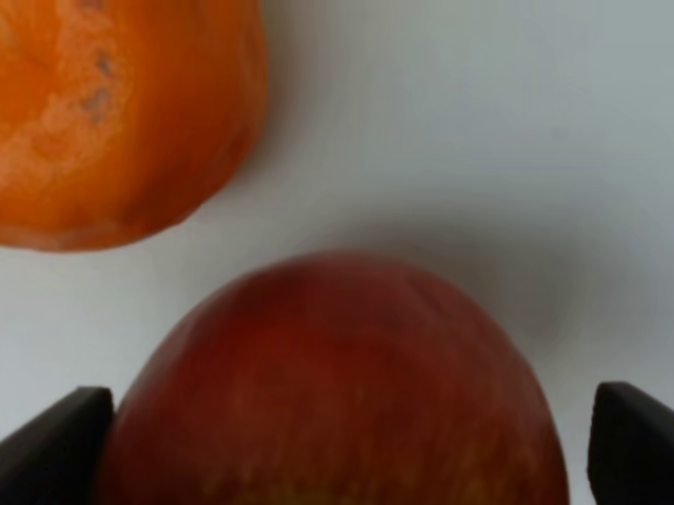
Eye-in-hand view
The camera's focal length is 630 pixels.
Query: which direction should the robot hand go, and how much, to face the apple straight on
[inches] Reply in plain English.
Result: Needs 0.2 in left and 1.0 in up to point at the apple.
